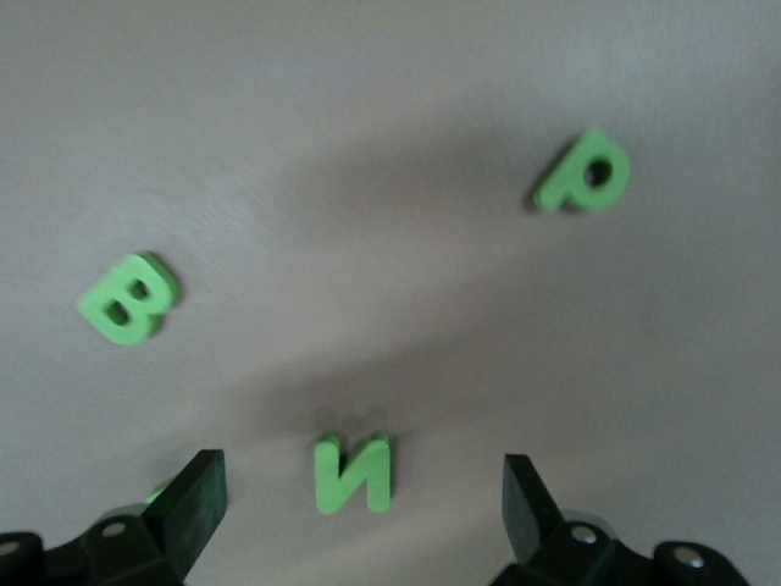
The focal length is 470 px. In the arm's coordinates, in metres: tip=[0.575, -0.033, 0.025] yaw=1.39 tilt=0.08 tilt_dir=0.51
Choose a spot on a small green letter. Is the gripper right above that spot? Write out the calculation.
Small green letter: at (126, 305)
Spot straight below the gripper: (365, 447)
Error right in the image ≈ -0.084 m
Error up in the image ≈ 0.060 m
Image right, in the arm's axes = (cos(yaw), sin(yaw)) = (cos(1.39), sin(1.39)) = (0.180, 0.984)
Image up, in the arm's axes = (-sin(yaw), cos(yaw)) = (-0.984, 0.180)
Move = error right × image right + error up × image up = -0.084 × (0.180, 0.984) + 0.060 × (-0.984, 0.180) = (-0.074, -0.072) m
New position = tip + move = (0.575, -0.033) + (-0.074, -0.072) = (0.501, -0.105) m
Distance to move = √((-0.074)² + (-0.072)²) = 0.103 m
Lined up (within 0.02 m)? 0.103 ≥ 0.02, so no
